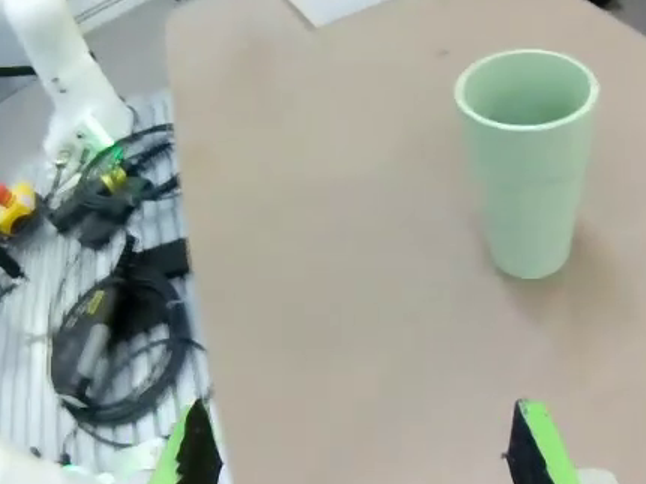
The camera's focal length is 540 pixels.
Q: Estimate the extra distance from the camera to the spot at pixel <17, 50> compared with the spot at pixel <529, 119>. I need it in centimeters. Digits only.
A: 319.5
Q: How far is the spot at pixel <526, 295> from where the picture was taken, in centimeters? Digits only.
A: 39.2
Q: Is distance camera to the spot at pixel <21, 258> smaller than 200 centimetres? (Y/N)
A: Y
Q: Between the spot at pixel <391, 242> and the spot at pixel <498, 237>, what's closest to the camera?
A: spot at pixel <498, 237>
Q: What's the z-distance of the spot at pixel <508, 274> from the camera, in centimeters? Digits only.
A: 40.8
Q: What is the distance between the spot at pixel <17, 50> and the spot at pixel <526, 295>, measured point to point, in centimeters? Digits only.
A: 431.8
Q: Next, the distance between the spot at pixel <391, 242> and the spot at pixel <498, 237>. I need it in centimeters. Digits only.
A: 10.9
